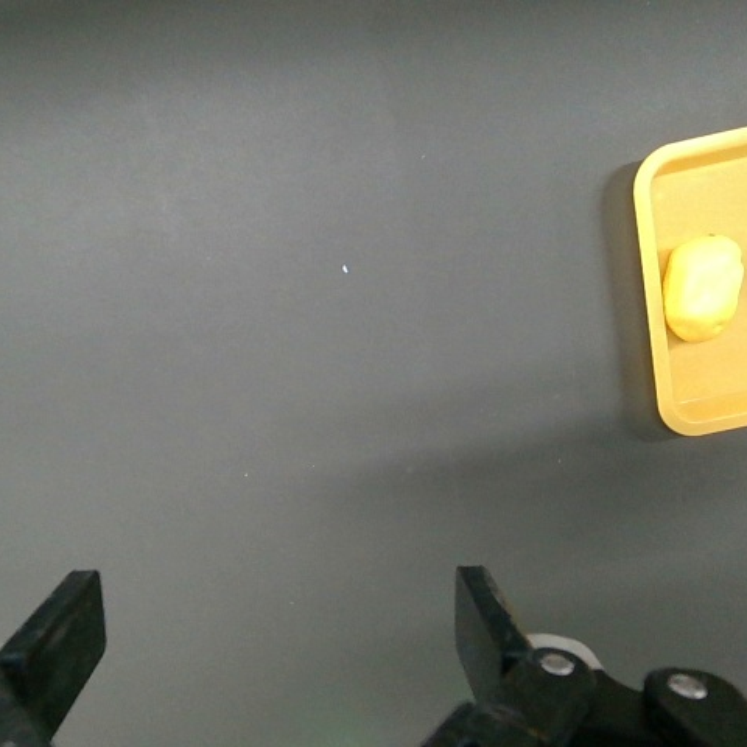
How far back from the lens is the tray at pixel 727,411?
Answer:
Roughly 54.6 centimeters from the viewpoint.
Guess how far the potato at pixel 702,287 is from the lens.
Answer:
Around 50.1 centimeters.
